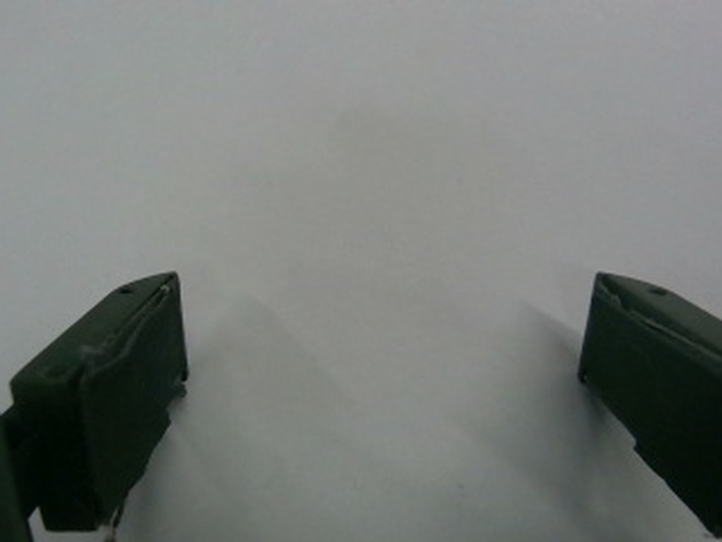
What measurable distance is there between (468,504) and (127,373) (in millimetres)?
65

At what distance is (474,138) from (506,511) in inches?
3.62

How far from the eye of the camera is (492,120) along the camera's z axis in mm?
139

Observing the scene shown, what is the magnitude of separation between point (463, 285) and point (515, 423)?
0.031m

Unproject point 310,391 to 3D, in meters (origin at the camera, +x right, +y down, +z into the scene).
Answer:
(-0.010, 0.025, 0.100)

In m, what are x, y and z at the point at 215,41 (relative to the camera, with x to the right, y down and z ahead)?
(-0.046, -0.072, 0.151)

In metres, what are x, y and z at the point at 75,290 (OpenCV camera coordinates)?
(-0.065, 0.004, 0.108)

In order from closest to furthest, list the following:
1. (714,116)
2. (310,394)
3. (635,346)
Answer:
(635,346), (310,394), (714,116)

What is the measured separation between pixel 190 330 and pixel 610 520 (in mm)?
90

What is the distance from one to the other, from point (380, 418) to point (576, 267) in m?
0.059

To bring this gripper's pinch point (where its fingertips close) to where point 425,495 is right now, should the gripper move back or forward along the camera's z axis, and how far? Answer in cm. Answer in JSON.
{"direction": "back", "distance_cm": 2.1}

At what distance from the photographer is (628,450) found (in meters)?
0.098

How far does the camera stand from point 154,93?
0.139 m

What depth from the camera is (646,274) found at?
117 mm

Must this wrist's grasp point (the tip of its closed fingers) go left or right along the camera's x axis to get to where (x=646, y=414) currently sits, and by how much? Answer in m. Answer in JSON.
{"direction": "right", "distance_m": 0.038}

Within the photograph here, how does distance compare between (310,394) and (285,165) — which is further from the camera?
(285,165)

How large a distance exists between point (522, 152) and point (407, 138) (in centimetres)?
3.1

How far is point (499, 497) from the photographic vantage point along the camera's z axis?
92 millimetres

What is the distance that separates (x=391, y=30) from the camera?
0.157m

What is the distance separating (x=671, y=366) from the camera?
6.8 cm

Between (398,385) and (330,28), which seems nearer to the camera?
(398,385)

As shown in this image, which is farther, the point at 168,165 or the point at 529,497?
the point at 168,165

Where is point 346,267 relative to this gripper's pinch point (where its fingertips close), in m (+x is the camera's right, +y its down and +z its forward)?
(-0.008, -0.007, 0.001)

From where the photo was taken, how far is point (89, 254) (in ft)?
0.369

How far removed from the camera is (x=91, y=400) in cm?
5.9

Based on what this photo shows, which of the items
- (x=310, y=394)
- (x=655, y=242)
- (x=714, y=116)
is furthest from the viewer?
(x=714, y=116)

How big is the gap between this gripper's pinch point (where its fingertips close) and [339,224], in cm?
2.1
